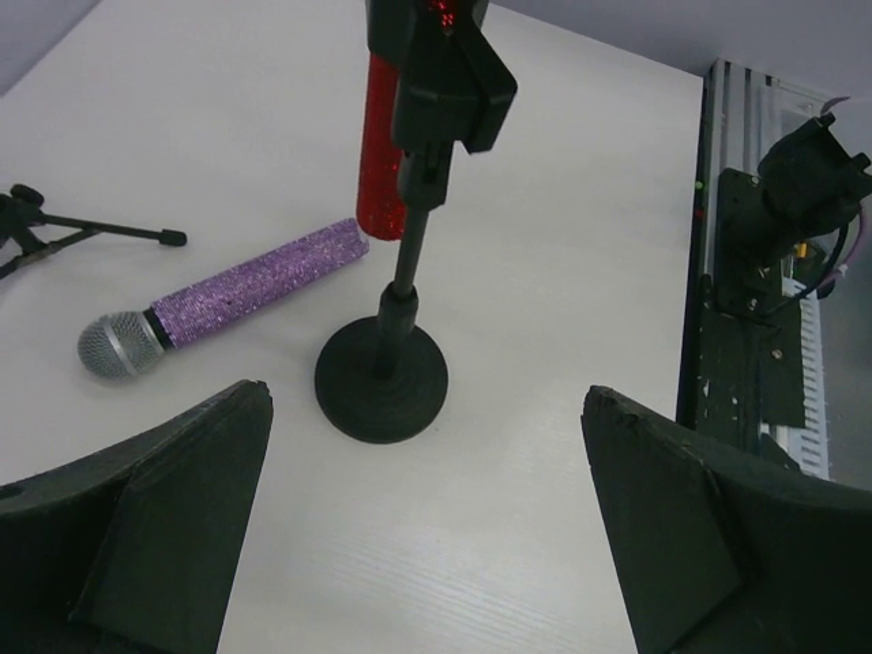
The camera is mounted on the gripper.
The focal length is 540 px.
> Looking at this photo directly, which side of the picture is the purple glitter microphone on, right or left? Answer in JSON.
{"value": "left"}
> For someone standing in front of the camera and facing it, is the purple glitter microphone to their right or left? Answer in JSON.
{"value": "right"}
